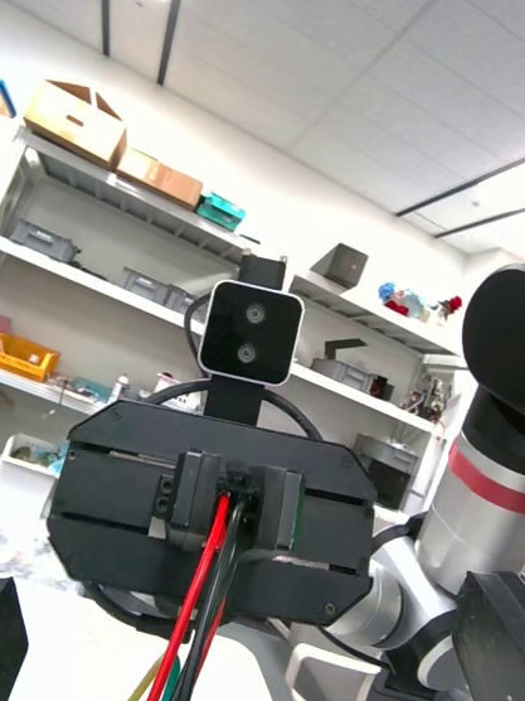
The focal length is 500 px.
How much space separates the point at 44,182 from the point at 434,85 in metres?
2.06

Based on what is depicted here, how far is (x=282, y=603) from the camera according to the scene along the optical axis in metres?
0.17

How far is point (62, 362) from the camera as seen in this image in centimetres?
261.7

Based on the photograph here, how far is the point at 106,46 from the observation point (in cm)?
277.3

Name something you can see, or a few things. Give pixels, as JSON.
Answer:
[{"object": "wires", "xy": [212, 610]}]

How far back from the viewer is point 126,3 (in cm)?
244.7

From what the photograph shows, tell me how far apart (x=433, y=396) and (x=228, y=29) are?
226.8 cm

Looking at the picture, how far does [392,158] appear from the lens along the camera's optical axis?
2947 mm

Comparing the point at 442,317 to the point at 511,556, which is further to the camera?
the point at 442,317

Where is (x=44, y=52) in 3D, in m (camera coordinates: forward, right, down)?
(2.755, -1.212, -1.660)

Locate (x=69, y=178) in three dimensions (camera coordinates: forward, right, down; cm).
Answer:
(258.0, -100.7, -89.9)

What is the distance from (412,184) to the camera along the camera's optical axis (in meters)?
3.12

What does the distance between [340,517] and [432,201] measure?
3362 mm

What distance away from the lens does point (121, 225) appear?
282.1cm

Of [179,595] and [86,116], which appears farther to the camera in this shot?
[86,116]

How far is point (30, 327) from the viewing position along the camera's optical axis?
258.1 cm

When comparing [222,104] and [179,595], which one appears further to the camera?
[222,104]

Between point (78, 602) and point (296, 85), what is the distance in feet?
8.58
